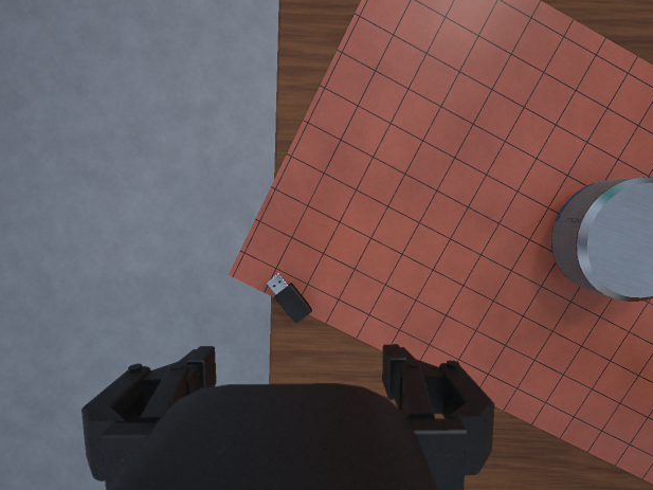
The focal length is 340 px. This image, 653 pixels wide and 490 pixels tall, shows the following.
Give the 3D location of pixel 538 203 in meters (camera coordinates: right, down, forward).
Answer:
(0.160, -0.031, 0.261)

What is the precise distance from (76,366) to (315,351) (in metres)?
1.15

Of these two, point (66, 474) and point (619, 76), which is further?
point (66, 474)

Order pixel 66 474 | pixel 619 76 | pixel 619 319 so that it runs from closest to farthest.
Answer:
pixel 619 76
pixel 619 319
pixel 66 474

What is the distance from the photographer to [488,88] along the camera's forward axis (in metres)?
0.25

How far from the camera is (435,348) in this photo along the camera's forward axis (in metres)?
0.28

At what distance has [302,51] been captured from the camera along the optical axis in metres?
0.25

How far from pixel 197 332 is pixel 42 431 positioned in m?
0.61

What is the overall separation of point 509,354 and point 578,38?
0.24 meters

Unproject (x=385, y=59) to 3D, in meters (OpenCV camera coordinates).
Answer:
(0.042, -0.133, 0.248)

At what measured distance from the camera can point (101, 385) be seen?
3.567 feet

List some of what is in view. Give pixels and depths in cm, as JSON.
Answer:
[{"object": "plug", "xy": [289, 297], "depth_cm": 26.1}, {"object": "can", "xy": [614, 238], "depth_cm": 22.9}]

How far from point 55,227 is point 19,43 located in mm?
512

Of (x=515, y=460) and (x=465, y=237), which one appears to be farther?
(x=515, y=460)

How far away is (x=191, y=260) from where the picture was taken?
3.397 ft

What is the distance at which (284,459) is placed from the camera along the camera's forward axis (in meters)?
0.06

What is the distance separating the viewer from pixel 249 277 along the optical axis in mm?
268

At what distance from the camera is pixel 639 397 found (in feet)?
0.92
